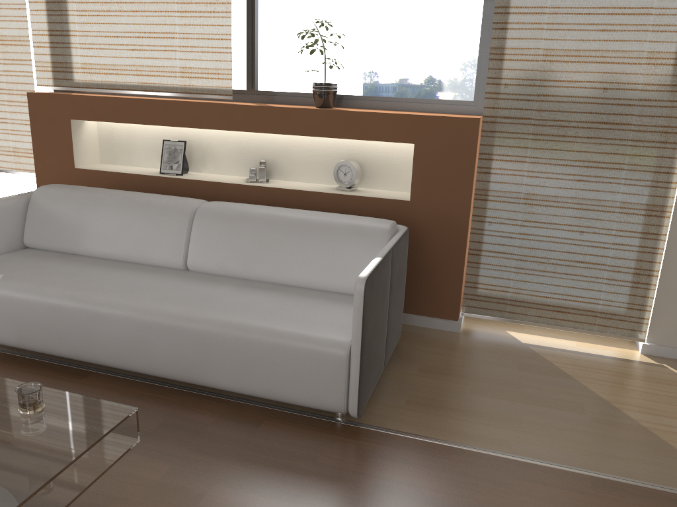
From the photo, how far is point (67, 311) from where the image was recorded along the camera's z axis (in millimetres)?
2633

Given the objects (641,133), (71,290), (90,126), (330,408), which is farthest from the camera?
(90,126)

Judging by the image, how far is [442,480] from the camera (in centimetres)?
210

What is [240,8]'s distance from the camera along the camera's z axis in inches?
142

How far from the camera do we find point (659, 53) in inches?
110

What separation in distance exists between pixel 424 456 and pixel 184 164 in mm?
2498

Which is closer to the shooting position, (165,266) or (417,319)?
(165,266)

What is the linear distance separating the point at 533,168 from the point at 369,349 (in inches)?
56.9

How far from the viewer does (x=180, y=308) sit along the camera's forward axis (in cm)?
254

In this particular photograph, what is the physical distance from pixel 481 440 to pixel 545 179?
4.80 ft

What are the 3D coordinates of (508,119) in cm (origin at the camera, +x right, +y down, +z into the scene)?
(89, -70, 307)

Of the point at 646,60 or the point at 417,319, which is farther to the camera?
the point at 417,319

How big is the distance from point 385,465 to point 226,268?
1312 mm

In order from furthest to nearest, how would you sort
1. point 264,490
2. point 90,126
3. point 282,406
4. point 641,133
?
point 90,126 → point 641,133 → point 282,406 → point 264,490

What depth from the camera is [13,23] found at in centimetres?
382

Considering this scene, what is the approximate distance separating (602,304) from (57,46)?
3.66 meters

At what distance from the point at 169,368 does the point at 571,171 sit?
2.21 metres

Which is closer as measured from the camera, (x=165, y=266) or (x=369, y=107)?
(x=165, y=266)

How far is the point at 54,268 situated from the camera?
9.84 ft

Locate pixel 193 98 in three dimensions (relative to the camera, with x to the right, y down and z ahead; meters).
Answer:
(-0.95, -1.02, 3.83)

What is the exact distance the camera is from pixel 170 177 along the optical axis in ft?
12.1

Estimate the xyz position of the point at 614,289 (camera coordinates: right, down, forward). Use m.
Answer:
(1.48, 0.19, 3.14)

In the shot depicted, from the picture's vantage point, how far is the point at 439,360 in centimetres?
301
